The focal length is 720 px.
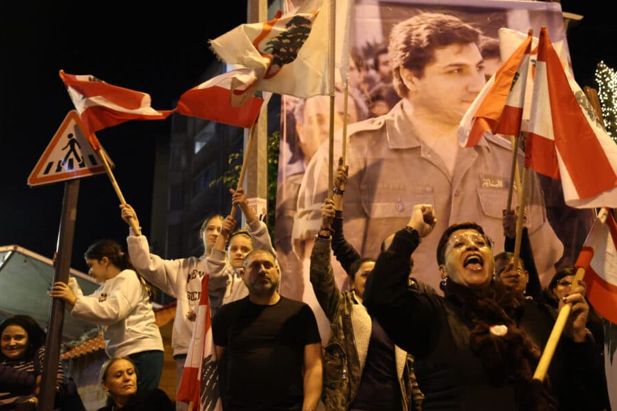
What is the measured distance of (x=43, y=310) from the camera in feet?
40.8

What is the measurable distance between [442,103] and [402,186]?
0.97 m

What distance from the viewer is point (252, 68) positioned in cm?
528

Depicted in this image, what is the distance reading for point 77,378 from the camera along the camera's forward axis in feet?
34.0

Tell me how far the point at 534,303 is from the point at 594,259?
0.70 metres

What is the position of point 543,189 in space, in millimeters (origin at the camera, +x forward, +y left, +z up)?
(6894, -2244, 153)

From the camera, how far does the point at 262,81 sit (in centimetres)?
538

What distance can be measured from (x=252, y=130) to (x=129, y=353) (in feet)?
6.43

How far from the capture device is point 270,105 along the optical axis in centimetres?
2057

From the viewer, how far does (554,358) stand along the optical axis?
3395 millimetres

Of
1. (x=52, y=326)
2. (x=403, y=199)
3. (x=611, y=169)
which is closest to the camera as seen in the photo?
(x=611, y=169)

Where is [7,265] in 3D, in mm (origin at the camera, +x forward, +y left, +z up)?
(10331, 4314, -855)

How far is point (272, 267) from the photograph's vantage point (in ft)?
15.1

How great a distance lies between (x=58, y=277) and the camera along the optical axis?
186 inches

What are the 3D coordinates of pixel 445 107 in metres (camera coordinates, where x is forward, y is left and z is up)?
(7.03, -1.34, 0.96)

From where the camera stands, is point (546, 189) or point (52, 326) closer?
point (52, 326)

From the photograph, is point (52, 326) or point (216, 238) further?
point (216, 238)

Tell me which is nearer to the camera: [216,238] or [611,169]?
[611,169]

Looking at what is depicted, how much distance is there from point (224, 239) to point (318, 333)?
1111 mm

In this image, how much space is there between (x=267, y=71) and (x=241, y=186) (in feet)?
2.91

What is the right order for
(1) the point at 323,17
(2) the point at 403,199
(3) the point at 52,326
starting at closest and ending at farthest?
(3) the point at 52,326, (1) the point at 323,17, (2) the point at 403,199

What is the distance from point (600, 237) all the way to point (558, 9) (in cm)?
410

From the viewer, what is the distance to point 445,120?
7004 millimetres
